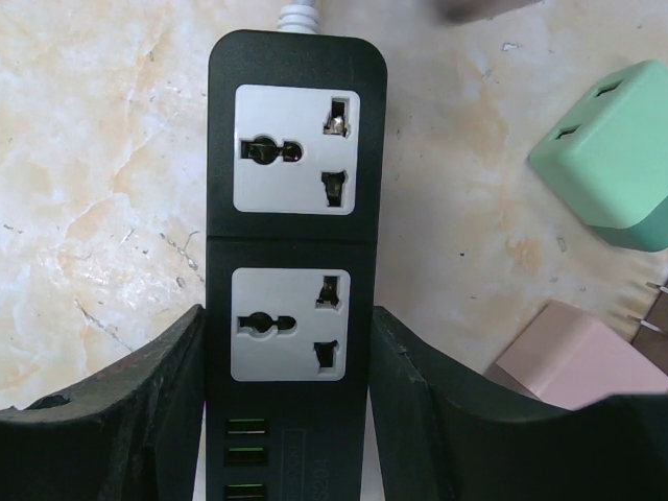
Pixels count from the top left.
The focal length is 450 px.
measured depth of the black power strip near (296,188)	123 millimeters
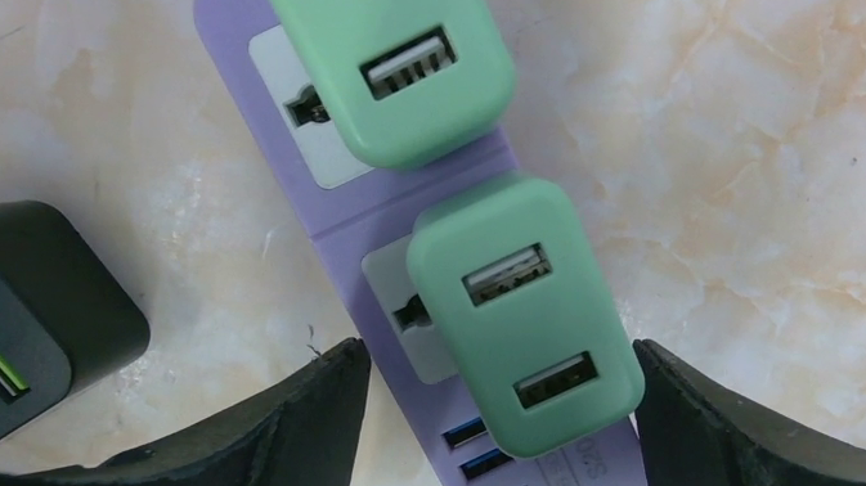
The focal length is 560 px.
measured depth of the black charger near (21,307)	118 millimeters
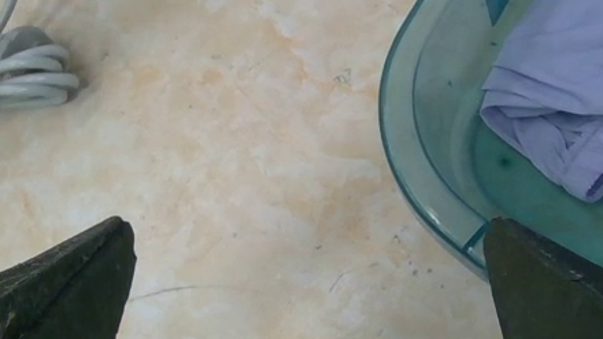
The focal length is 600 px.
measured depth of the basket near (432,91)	276 millimeters
